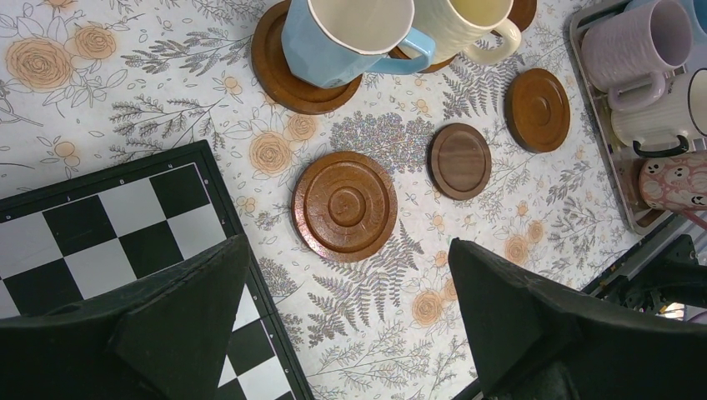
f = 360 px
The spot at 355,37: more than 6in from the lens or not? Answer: Yep
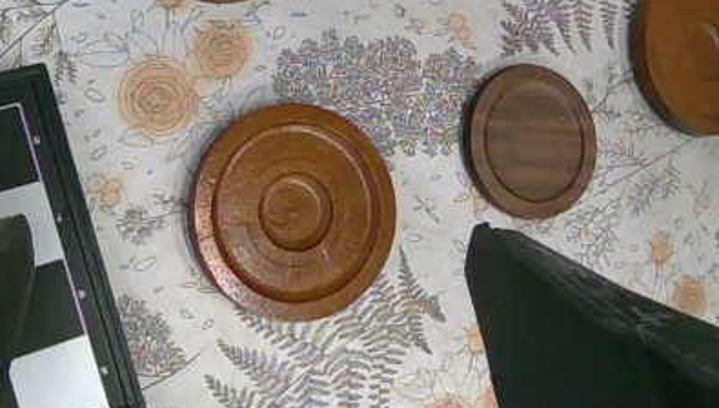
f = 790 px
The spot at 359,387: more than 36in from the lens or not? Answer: Nope
